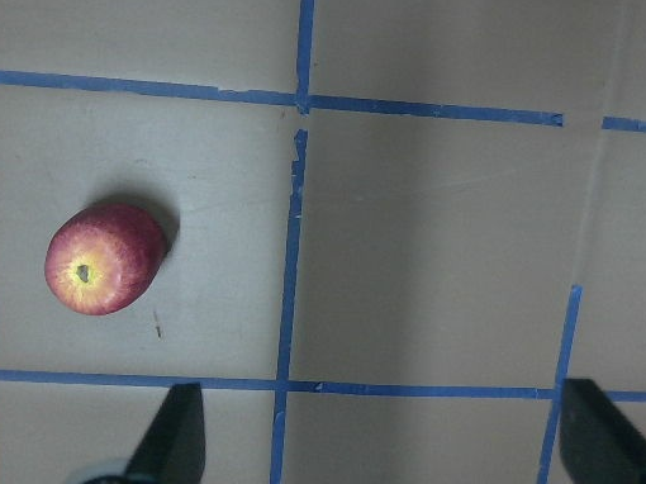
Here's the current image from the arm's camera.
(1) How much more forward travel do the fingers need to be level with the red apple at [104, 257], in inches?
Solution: 9.1
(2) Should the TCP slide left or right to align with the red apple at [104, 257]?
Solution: left
